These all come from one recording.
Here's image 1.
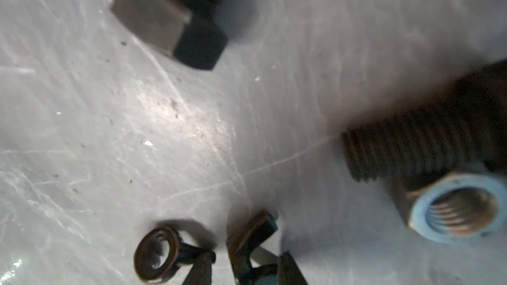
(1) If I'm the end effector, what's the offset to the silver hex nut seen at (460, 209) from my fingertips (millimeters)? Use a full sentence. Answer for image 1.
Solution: It needs 62 millimetres to the right, 41 millimetres up and 12 millimetres back.
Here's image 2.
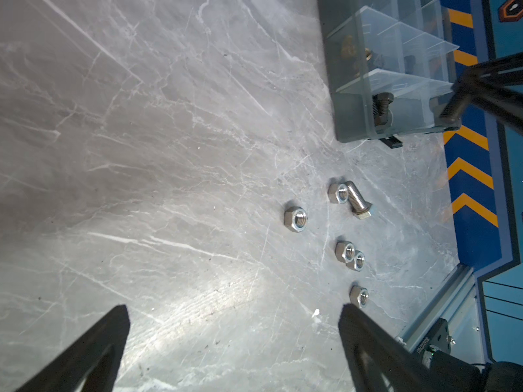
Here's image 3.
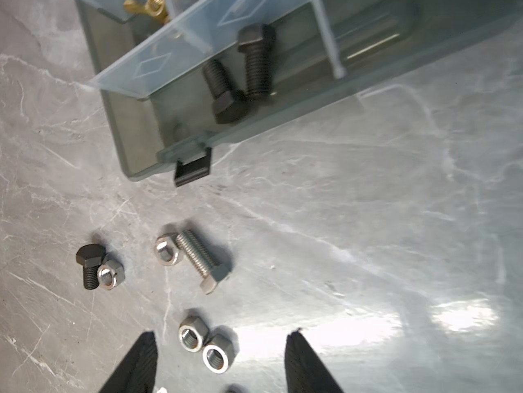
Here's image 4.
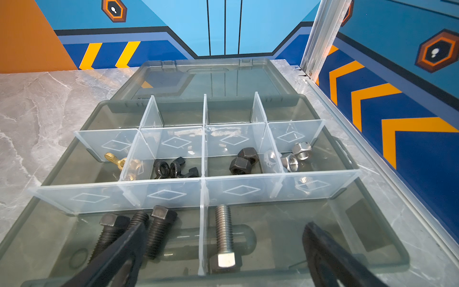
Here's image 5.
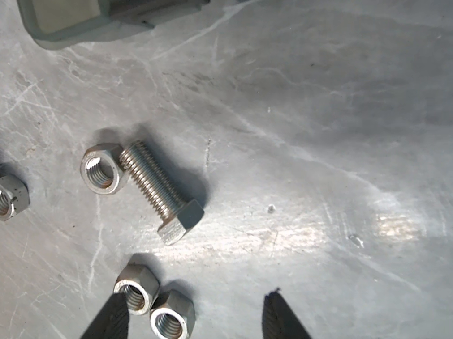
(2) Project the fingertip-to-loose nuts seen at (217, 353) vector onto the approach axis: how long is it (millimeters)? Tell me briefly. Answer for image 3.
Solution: Roughly 89 millimetres.
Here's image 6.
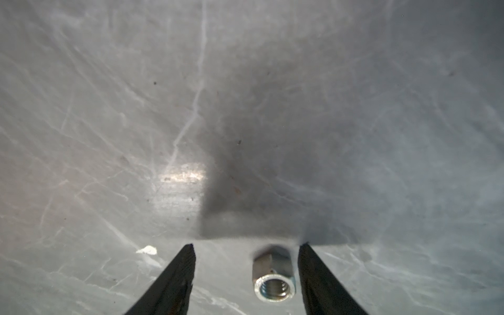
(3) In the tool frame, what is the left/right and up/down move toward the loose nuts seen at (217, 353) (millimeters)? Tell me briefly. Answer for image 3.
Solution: Roughly 4 millimetres to the left and 130 millimetres down.
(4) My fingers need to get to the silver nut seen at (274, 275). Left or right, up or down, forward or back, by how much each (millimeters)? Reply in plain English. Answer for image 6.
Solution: 15 millimetres to the right, 11 millimetres down and 4 millimetres back in the hand's frame.
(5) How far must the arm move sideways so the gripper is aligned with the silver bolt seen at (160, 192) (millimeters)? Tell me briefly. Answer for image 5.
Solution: 19 millimetres to the left, approximately.
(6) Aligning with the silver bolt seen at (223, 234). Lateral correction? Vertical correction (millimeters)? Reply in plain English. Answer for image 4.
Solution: 2 millimetres to the left and 53 millimetres down in the gripper's own frame.
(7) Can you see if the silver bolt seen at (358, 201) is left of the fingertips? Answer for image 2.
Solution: no
